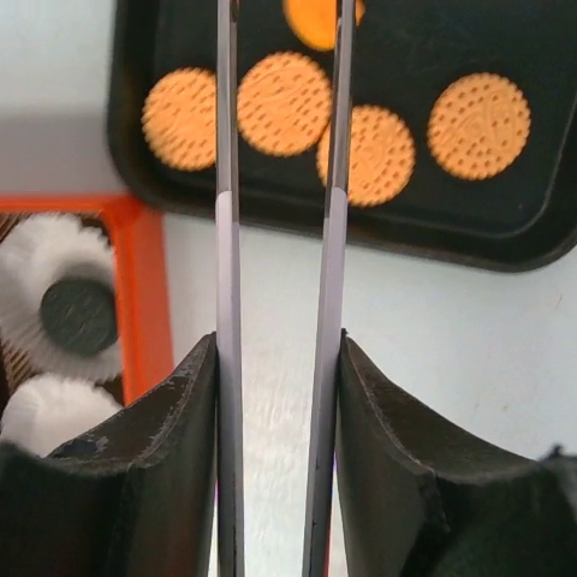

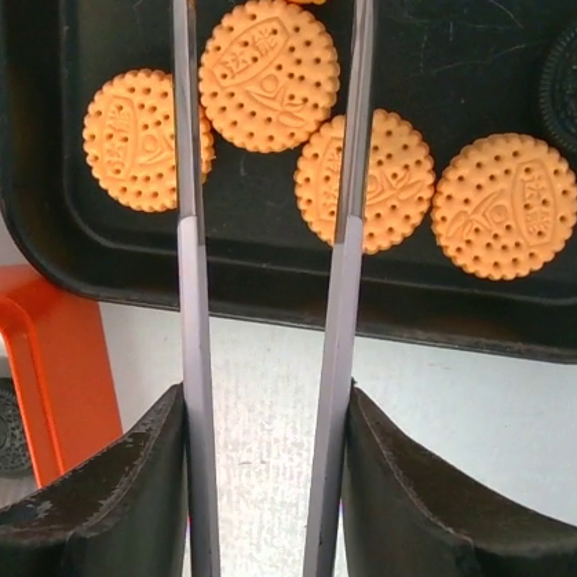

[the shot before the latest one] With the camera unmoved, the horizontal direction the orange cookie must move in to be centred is left.
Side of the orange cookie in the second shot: right.
